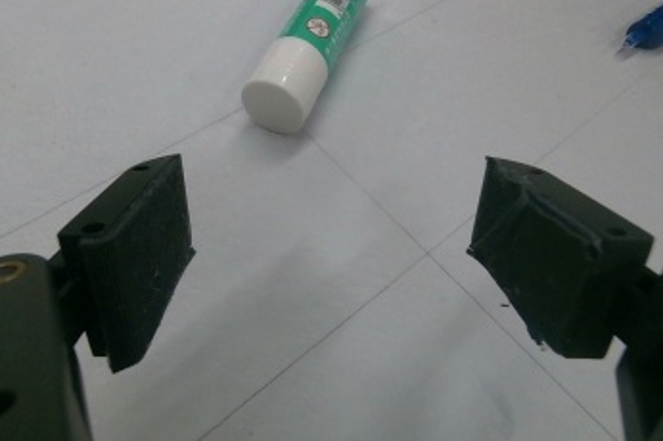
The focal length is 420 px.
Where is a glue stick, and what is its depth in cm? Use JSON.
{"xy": [286, 83], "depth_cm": 14.6}
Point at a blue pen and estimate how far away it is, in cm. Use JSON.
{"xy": [652, 31], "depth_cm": 18.7}
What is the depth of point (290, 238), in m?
0.14
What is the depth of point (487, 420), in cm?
11.6
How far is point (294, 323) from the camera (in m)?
0.13
